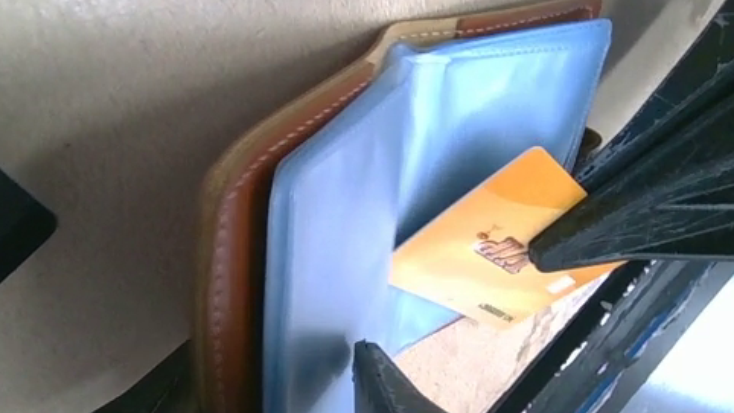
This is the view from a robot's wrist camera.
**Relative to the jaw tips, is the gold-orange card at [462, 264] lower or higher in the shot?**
higher

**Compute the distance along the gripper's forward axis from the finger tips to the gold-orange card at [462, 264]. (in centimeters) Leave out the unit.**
3.6

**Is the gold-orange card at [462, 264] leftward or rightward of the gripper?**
right

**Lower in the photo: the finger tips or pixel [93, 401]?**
pixel [93, 401]

